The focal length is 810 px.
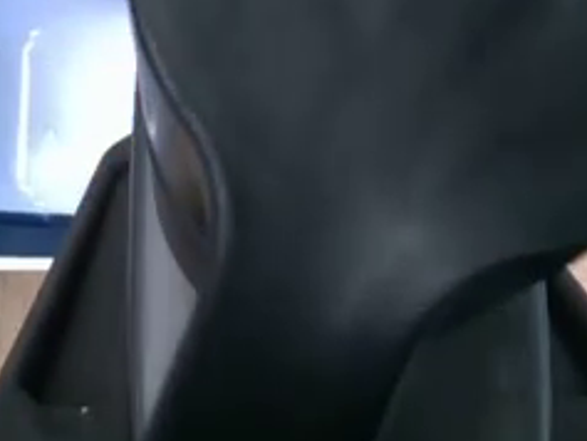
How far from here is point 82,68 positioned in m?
0.218

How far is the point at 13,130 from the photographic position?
7.87 inches

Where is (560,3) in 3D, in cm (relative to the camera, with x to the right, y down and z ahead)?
(1.6, -1.3, 5.2)

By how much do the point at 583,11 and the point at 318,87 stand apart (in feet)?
0.056

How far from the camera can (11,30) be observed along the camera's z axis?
0.649 ft

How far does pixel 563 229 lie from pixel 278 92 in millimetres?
20

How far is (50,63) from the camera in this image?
0.686 feet

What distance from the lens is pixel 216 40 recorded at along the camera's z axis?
0.052 metres

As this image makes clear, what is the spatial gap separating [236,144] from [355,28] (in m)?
0.010

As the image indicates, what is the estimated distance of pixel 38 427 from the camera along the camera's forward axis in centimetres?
8.0

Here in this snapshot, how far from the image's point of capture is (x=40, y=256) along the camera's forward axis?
20.6cm

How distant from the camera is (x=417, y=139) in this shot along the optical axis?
0.051 meters

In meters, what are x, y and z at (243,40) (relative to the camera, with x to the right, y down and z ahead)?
(-0.003, -0.012, 0.052)

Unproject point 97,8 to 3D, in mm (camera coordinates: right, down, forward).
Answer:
(-55, -60, 221)

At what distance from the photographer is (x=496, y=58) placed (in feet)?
0.168

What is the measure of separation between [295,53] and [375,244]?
13 mm
